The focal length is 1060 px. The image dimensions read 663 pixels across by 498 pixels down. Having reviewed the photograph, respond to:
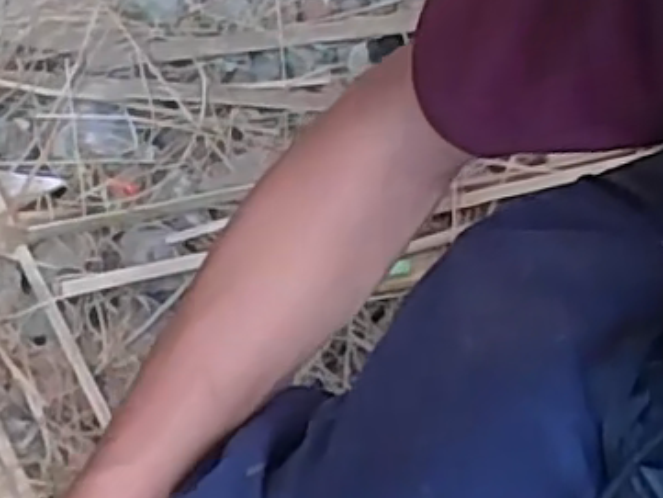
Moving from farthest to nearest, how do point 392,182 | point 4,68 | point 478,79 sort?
point 4,68 → point 392,182 → point 478,79

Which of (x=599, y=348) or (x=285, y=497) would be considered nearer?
(x=285, y=497)

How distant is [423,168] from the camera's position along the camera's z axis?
489mm

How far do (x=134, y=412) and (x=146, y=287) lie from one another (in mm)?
538

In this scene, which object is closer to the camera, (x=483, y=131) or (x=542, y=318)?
(x=483, y=131)

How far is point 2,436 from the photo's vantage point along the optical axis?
3.006 feet

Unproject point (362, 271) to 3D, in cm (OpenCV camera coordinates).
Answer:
(1.4, 1.0, 49.8)

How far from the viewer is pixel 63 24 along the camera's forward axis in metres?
1.084

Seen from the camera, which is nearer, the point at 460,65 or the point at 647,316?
the point at 460,65

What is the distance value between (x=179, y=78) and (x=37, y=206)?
203 mm

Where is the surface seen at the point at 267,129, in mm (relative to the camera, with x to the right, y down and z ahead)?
(-65, -122, 1071)

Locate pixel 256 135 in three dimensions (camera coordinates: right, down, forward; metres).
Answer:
(-0.077, -0.116, 1.069)

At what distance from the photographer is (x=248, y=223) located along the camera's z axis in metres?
0.474

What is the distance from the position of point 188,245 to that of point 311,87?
0.232m

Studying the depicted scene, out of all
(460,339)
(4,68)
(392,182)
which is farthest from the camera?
(4,68)

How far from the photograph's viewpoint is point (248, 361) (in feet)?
1.540

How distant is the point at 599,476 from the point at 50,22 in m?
0.812

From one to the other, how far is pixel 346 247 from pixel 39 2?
73.6cm

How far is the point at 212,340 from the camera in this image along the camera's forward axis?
46.4cm

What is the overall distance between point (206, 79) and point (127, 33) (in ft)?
0.344

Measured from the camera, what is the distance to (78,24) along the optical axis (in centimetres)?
108.8

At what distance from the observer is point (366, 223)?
1.598 ft

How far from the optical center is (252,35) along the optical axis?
1.122 metres
